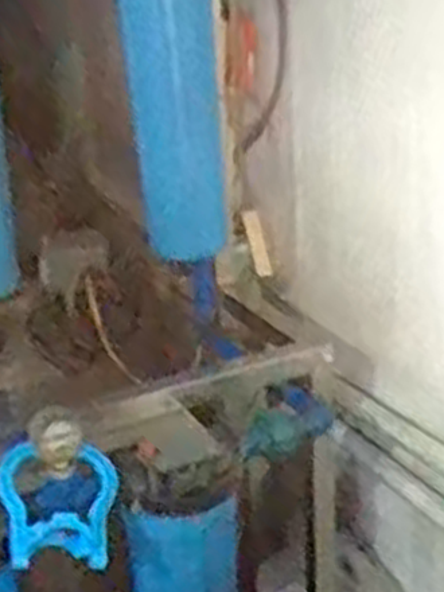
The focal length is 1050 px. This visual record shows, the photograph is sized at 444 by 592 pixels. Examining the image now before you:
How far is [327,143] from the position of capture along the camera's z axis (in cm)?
149.8

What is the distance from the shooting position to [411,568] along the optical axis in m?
1.56

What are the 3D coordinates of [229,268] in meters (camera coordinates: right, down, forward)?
(0.012, -0.042, 1.653)

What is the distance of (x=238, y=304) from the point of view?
1.71 m

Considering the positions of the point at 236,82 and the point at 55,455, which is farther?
the point at 236,82

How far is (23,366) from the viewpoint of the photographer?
1763 mm

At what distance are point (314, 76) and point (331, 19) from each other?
10.9 centimetres

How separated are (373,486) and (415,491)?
0.16 meters

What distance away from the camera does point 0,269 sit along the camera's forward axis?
4.704 feet

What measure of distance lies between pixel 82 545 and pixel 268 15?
2.679 feet

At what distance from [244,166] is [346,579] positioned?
2.160ft

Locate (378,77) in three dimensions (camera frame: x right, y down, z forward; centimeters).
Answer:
(19.7, -27.3, 132.3)

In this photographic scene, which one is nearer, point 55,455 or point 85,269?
point 55,455

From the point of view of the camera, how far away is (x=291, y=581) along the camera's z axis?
1645 mm

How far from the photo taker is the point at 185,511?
1228 millimetres

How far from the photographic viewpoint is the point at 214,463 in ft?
4.02

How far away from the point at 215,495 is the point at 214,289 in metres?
0.47

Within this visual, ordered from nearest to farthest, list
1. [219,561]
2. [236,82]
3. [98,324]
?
1. [219,561]
2. [236,82]
3. [98,324]

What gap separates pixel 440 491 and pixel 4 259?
0.65 m

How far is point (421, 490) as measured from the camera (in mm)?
1387

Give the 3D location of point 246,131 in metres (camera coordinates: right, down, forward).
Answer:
(0.039, -0.246, 1.597)

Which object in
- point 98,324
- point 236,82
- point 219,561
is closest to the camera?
point 219,561
